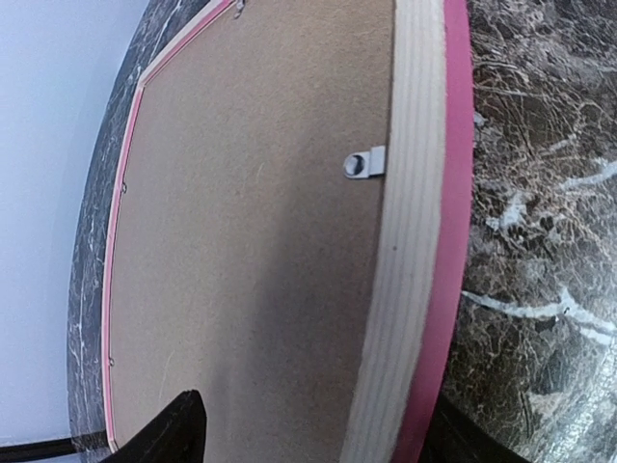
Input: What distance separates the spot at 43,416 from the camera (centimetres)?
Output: 47.3 cm, roughly.
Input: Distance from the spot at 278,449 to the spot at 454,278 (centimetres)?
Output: Close to 10.9 cm.
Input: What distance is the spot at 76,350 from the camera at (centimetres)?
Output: Roughly 42.7 cm.
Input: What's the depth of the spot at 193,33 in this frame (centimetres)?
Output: The camera is 24.3 cm from the spot at 193,33.
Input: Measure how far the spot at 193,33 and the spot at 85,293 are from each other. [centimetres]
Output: roughly 37.1 cm
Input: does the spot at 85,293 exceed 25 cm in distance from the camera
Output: Yes
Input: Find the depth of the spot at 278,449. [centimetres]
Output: I'd estimate 12.7 cm.
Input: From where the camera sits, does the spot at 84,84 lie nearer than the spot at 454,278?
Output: No
